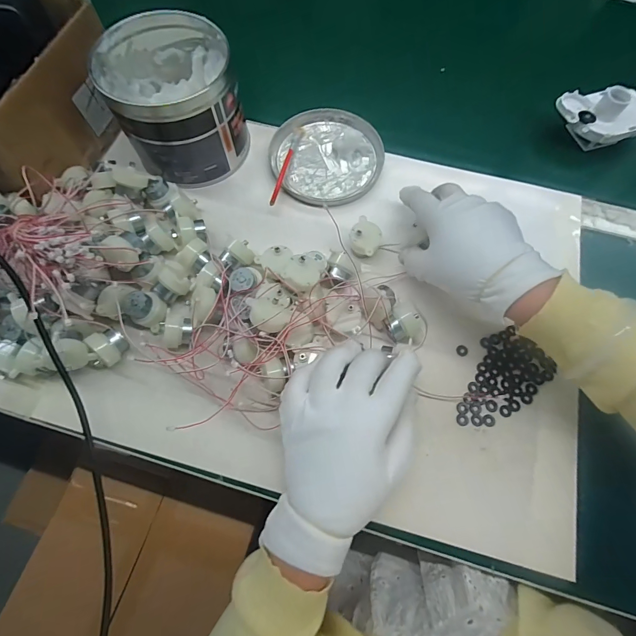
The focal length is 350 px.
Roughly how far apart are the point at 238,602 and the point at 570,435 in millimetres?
302

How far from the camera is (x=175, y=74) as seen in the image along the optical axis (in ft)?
1.317

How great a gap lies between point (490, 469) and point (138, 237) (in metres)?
0.383

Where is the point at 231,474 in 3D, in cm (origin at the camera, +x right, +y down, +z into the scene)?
(-7.4, 13.4, 30.0)

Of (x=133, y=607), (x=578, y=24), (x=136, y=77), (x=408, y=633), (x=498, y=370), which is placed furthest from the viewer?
(x=578, y=24)

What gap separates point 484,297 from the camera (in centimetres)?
26.8

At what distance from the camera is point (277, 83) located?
1.004m

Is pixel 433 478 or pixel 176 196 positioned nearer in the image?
pixel 433 478

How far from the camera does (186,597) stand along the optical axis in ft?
1.585

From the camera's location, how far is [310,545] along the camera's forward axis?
9.37 inches

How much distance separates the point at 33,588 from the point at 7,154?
0.544 metres

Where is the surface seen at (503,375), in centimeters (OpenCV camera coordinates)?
(17.4, 5.4, 32.6)

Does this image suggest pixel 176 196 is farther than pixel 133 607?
No

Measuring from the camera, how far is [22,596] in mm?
467

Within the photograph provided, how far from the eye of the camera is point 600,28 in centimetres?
77.3

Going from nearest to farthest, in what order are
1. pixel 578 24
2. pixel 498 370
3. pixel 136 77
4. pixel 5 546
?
pixel 498 370 → pixel 136 77 → pixel 578 24 → pixel 5 546

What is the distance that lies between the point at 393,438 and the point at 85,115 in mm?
445

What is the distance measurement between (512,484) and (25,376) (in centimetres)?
43.6

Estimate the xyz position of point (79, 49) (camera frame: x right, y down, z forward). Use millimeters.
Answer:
(-231, -260, 342)

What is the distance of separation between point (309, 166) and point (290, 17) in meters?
0.744

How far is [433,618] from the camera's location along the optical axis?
267mm

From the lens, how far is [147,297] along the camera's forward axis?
327 mm

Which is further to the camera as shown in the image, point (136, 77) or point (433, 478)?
point (136, 77)
